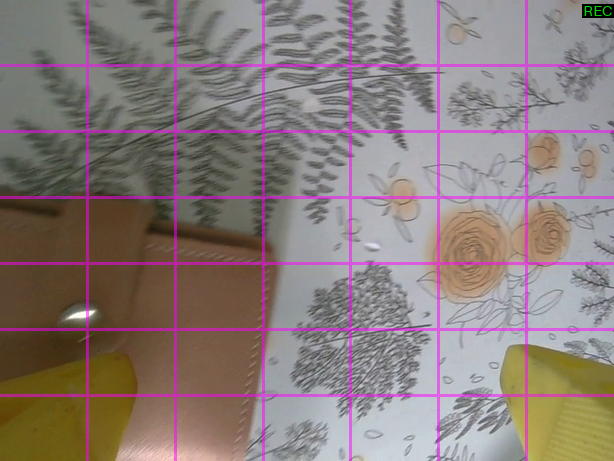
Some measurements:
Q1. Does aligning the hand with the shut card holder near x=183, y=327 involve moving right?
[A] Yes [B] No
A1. [B] No

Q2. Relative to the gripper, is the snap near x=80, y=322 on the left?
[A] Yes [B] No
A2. [A] Yes

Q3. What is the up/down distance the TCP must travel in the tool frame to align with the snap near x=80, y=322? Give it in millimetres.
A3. up: 7 mm

